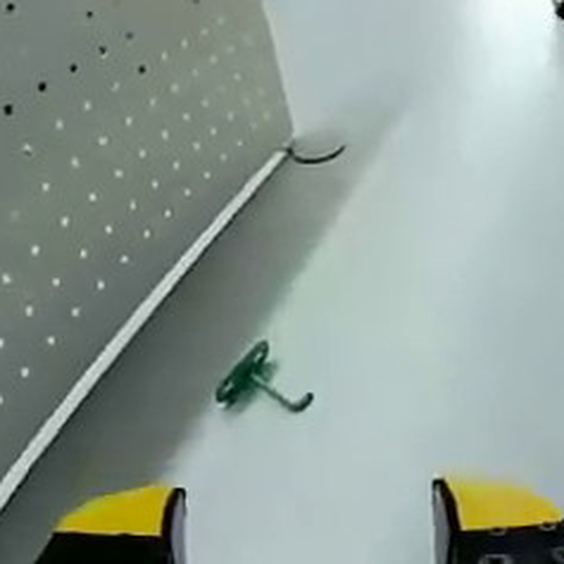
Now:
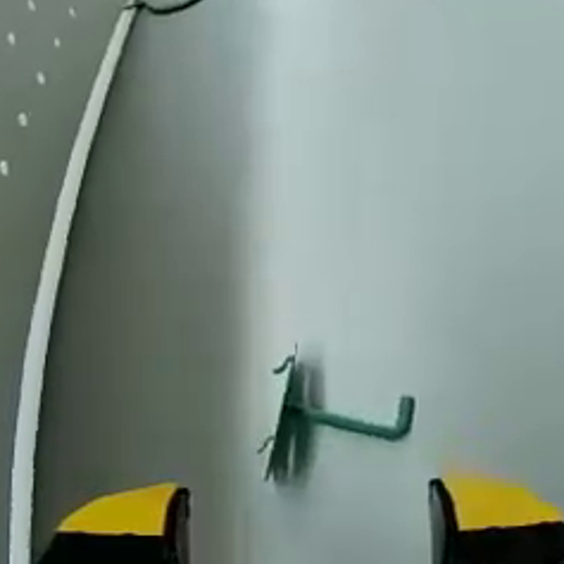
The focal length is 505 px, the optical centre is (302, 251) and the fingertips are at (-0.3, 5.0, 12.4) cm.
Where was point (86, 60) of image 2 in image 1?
[231, 180]
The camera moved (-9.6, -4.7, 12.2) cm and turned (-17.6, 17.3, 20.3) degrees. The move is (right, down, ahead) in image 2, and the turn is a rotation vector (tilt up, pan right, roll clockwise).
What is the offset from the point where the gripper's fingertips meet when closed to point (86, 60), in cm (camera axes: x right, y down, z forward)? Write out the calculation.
In image 1: (231, 180)
Lens distortion: too large to triangulate
Depth by eye: about 23.9 cm
Right of the camera: about -11.6 cm
Down from the camera: about -10.2 cm
From the fingertips = (right, down, depth) - fingertips = (-11.6, -10.2, 23.9) - (-0.3, 5.0, 12.4) = (-11.3, -15.2, 11.5) cm
Between the fingers? no
